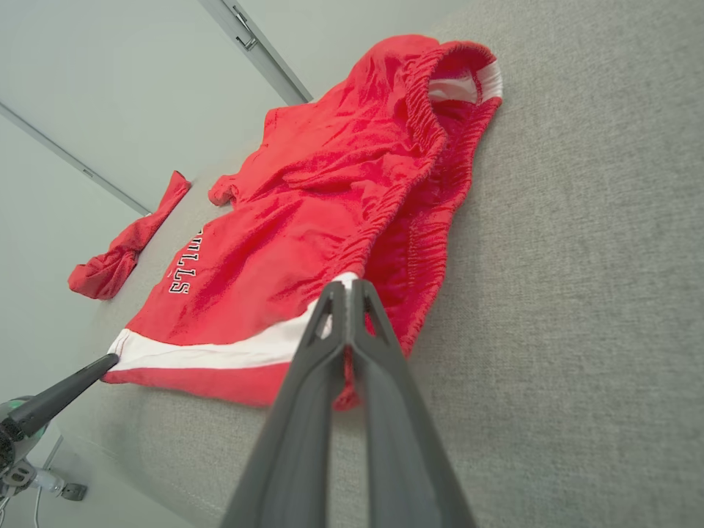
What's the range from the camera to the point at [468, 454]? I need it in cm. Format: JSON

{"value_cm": 13}

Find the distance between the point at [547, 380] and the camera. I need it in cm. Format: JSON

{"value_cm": 13}

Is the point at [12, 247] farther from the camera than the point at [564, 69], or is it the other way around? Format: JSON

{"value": "point at [12, 247]"}

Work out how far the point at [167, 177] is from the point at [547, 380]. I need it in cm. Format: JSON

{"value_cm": 129}

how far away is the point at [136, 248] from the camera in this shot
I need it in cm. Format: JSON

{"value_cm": 54}

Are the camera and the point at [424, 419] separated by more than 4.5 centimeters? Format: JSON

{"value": true}

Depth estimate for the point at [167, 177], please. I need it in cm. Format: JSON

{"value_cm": 117}

